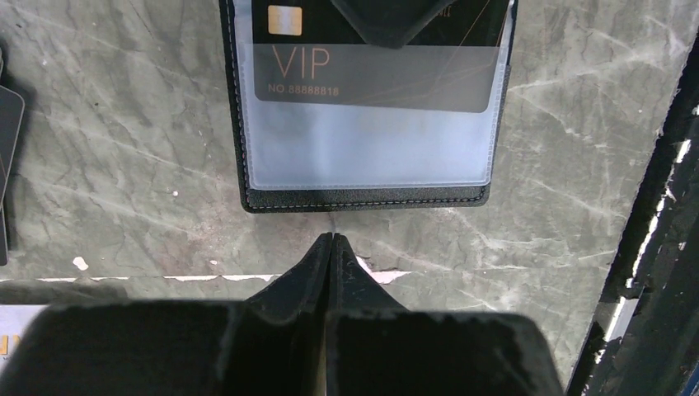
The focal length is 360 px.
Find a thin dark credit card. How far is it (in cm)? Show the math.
Location: (319, 66)
Edges: (253, 56), (496, 56)
Apparent size = 496 − 253 = 243 px
Actual size ≈ 8.5 cm
Depth = focal length × actual size / apparent size = 360 × 8.5 / 243 = 12.6 cm
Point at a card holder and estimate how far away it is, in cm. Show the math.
Location: (377, 144)
Edges: (231, 106), (501, 106)
Apparent size = 501 − 231 = 270 px
Actual size ≈ 9.9 cm
Depth = focal length × actual size / apparent size = 360 × 9.9 / 270 = 13.2 cm
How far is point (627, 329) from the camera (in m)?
0.19
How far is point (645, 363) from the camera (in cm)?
20.3
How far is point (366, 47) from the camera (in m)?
0.12
